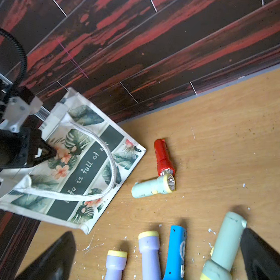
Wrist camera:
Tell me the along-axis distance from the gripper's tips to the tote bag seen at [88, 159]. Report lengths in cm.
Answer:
Approximately 32.8 cm.
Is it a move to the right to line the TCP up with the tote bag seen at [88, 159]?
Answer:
No
